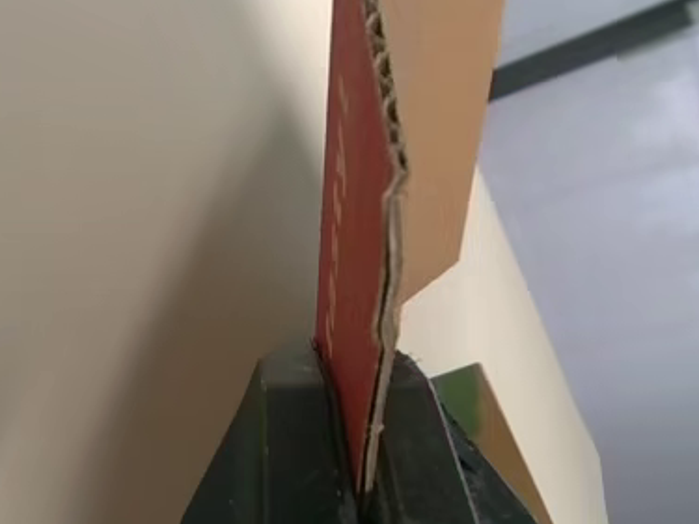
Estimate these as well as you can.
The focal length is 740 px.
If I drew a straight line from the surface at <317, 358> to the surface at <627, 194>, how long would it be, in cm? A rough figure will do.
Approximately 93 centimetres
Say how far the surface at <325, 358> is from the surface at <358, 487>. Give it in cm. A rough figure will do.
Approximately 2 centimetres
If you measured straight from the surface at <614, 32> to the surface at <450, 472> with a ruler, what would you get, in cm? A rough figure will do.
Approximately 86 centimetres
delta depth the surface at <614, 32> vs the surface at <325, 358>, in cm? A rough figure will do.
Approximately 75 centimetres
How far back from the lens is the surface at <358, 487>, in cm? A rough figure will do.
Approximately 6 centimetres
